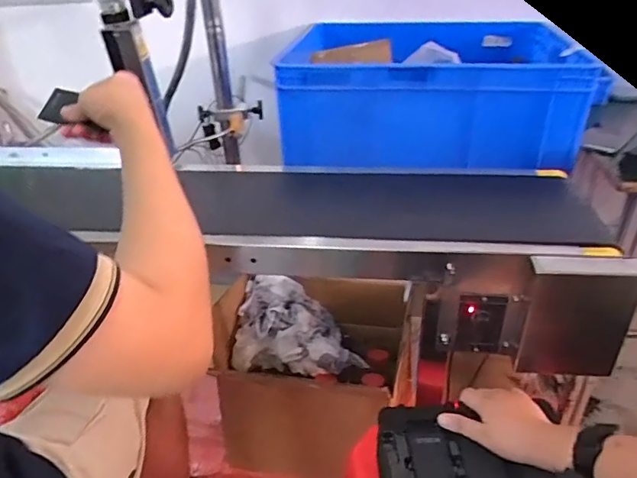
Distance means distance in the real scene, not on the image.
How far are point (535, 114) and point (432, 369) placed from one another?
1.707 feet

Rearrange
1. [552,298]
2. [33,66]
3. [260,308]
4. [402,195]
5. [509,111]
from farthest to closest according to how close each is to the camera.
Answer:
[33,66]
[260,308]
[509,111]
[402,195]
[552,298]

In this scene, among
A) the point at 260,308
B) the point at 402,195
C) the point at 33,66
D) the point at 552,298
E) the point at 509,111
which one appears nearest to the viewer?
the point at 552,298

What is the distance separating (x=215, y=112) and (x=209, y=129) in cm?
3.9

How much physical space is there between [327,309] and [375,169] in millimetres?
542

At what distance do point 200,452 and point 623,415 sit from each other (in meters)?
1.104

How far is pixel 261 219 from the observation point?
89.5 centimetres

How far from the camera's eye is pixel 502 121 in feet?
3.082

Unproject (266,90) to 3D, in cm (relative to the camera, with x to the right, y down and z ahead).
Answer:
(-14.7, -41.6, 137.6)

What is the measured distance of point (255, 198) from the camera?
869 millimetres

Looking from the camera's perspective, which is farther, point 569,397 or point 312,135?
point 569,397

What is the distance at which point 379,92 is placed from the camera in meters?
0.887

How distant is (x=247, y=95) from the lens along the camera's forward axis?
4.676 ft

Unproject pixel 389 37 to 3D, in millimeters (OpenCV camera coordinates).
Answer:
(168, -474, 1152)

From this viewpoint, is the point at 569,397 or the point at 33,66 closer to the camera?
the point at 569,397

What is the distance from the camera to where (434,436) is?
0.602 metres

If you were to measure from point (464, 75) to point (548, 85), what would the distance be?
0.515 ft

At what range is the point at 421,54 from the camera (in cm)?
97.8

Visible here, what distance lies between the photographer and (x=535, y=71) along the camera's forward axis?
867mm

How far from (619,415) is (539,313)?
919 millimetres

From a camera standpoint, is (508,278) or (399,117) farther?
(399,117)

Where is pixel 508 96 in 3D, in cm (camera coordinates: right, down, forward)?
(34.4, -25.8, 88.9)

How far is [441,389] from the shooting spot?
0.786 m
